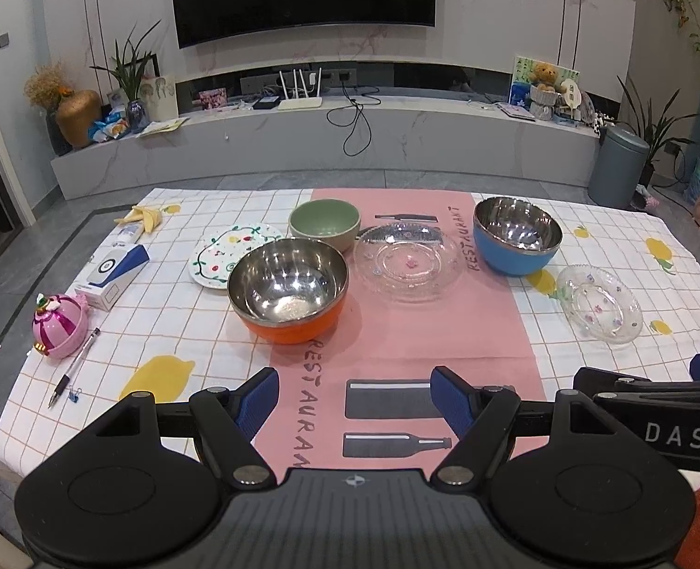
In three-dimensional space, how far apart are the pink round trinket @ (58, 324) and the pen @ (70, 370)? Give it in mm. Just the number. 63
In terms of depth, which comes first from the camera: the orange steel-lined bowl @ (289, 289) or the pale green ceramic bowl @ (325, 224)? orange steel-lined bowl
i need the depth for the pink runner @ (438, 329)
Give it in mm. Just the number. 387
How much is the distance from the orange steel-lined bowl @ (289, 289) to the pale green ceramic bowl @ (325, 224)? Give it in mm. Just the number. 147
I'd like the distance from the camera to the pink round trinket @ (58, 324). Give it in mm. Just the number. 333
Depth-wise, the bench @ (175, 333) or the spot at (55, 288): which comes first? bench @ (175, 333)
